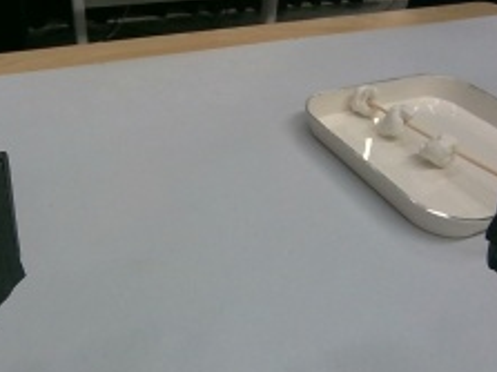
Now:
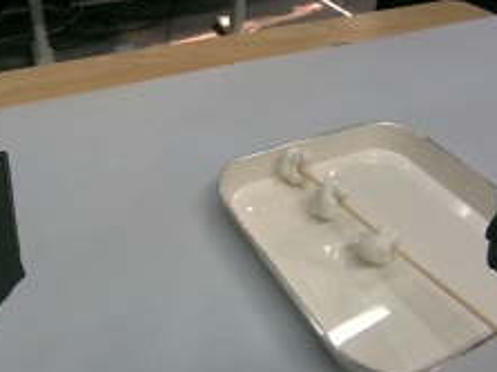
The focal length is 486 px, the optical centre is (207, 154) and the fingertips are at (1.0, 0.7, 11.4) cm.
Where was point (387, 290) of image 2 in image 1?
[449, 183]
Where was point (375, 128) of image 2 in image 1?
[430, 77]
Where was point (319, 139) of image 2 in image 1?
[383, 85]
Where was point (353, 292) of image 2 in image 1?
[421, 183]
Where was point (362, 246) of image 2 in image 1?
[427, 148]
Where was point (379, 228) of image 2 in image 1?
[441, 136]
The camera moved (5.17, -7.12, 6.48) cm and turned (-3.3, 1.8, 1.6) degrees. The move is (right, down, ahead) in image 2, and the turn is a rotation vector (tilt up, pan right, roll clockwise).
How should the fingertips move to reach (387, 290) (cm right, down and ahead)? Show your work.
Match in image 1: (449, 183)
Lens distortion: small
Without the rotation = (449, 183) rotated by (3.3, -1.8, -1.6) degrees = (430, 148)
Shift in y = 148 - 290 = -142 px
Pixels from centre = 148 - 154 = -6 px
Depth = (focal length × move down - pixels from centre × move ahead) / shift = (486 × (-7.12) - (-6) × 6.48) / (-142) = (-3460.32 - (-38.88)) / (-142) = -3421.44 / (-142) = 24.1 cm
Right of the camera = (x - centre x) × depth / focal length = (387 - 207) × 24.1 / 486 = 8.9 cm
Down from the camera = (y - centre y) × depth / focal length = (290 - 154) × 24.1 / 486 = 6.7 cm
From the fingertips = (right, down, depth) - fingertips = (8.9, 6.7, 24.1) - (1.0, 0.7, 11.4) = (7.9, 6.0, 12.7) cm
Between the fingers? no
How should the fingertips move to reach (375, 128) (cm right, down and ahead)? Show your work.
Match in image 1: (430, 77)
Lens distortion: small
Without the rotation = (430, 77) rotated by (3.3, -1.8, -1.6) degrees = (412, 43)
Shift in y = 43 - 128 = -85 px
Pixels from centre = 43 - 154 = -111 px
Depth = (focal length × move down - pixels from centre × move ahead) / shift = (486 × (-7.12) - (-111) × 6.48) / (-85) = (-3460.32 - (-719.28)) / (-85) = -2741.04 / (-85) = 32.2 cm
Right of the camera = (x - centre x) × depth / focal length = (375 - 207) × 32.2 / 486 = 11.1 cm
Down from the camera = (y - centre y) × depth / focal length = (128 - 154) × 32.2 / 486 = -1.7 cm
From the fingertips = (right, down, depth) - fingertips = (11.1, -1.7, 32.2) - (1.0, 0.7, 11.4) = (10.1, -2.4, 20.8) cm
Between the fingers? no
